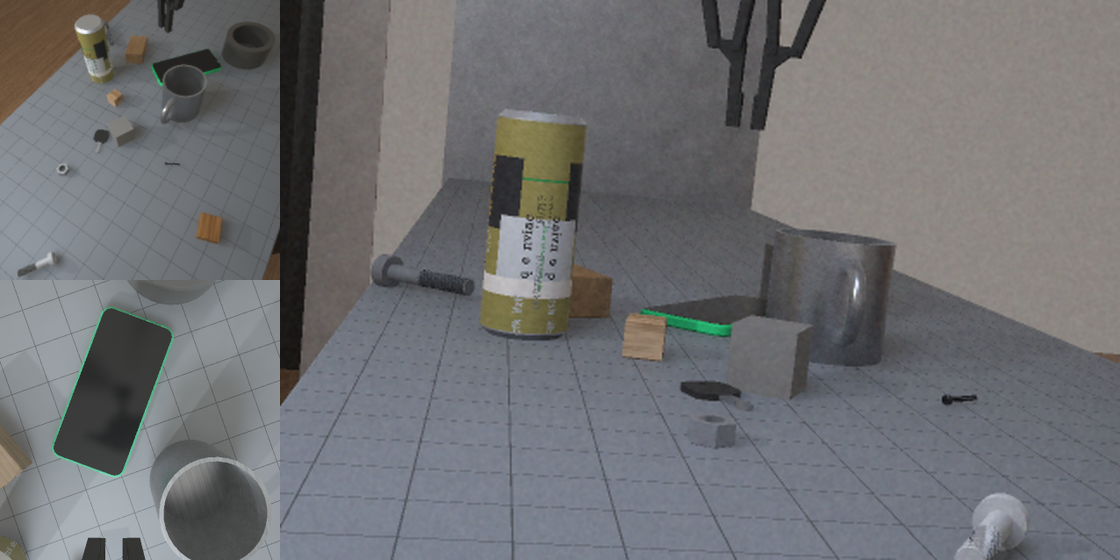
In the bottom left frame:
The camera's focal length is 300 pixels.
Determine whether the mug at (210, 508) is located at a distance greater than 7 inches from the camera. yes
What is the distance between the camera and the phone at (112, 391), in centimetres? It's 27.1 centimetres away.
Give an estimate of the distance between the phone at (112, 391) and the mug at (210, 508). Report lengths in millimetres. I'd say 140 millimetres.
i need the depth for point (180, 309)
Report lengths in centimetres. Point (180, 309) sits about 27.5 centimetres away.
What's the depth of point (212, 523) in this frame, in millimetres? Roughly 277 millimetres from the viewpoint.
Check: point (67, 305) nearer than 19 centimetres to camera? no
